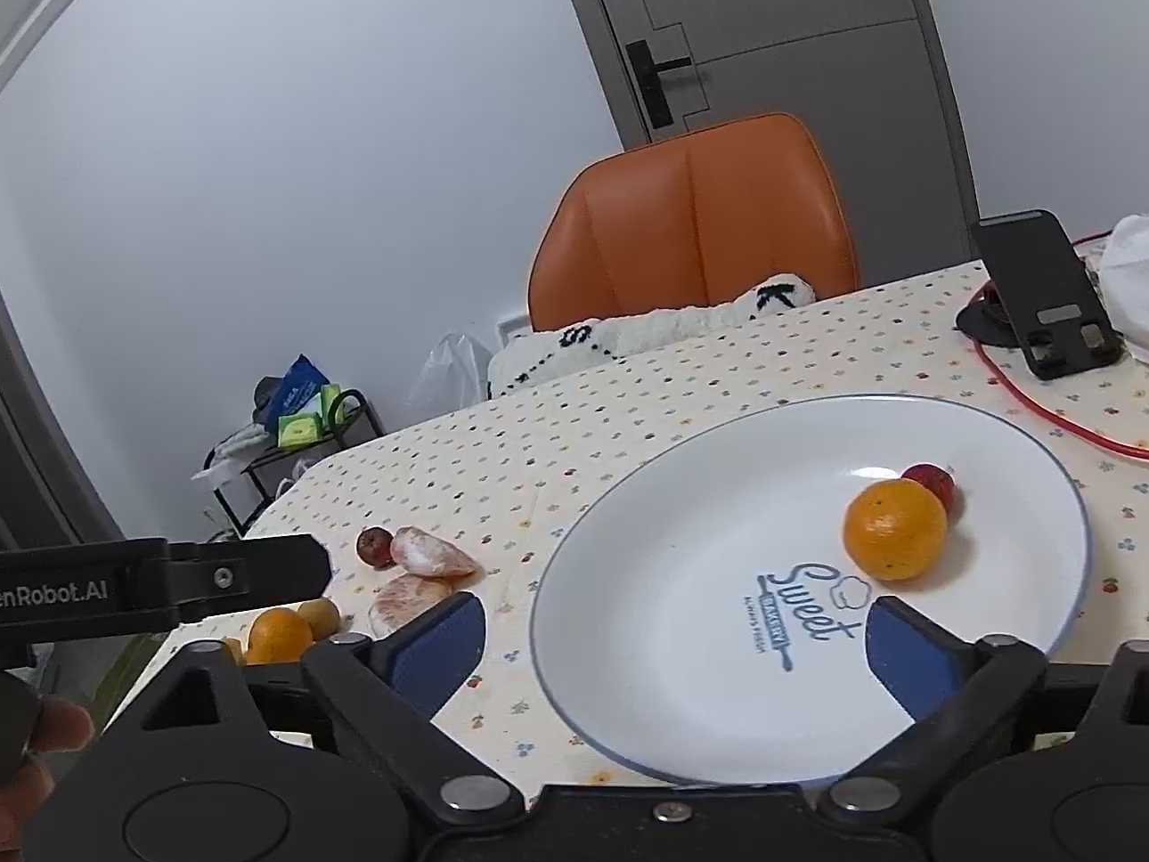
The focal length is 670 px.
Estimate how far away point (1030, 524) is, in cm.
21.7
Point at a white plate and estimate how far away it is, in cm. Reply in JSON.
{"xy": [636, 657], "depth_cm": 25.0}
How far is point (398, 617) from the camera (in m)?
0.305
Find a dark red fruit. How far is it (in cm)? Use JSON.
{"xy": [375, 546], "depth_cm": 38.7}
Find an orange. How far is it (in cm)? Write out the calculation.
Position in the image: (894, 528)
Edges: (858, 566), (932, 492)
Apparent size = √((932 - 858)² + (566 - 492)²) = 105 px
Actual size ≈ 3.9 cm
Distance = focal length · actual size / apparent size = 670 · 3.9 / 105 = 24.9 cm
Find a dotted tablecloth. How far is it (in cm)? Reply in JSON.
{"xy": [654, 399], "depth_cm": 48.4}
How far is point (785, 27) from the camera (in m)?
1.439
